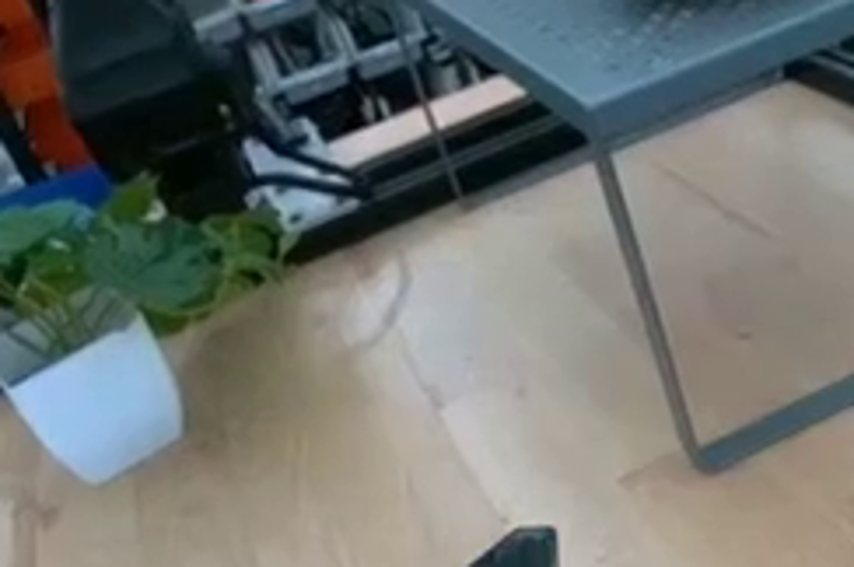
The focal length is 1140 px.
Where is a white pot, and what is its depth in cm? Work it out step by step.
Location: (92, 400)
Endpoints: (24, 422), (155, 347)
Size in pixels = √((155 - 24)² + (422 - 347)²) = 151 px
Real size ≈ 6.4 cm
Distance = focal length · real size / size in pixels = 1140 · 6.4 / 151 = 48.3 cm
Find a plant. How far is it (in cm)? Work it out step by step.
Location: (54, 260)
Endpoints: (74, 204), (94, 336)
Size in pixels = √((94 - 74)² + (336 - 204)²) = 134 px
Real size ≈ 6.2 cm
Distance = focal length · real size / size in pixels = 1140 · 6.2 / 134 = 52.7 cm
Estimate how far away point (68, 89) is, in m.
0.576
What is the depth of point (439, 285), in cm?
61.8
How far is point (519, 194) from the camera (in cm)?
68.6
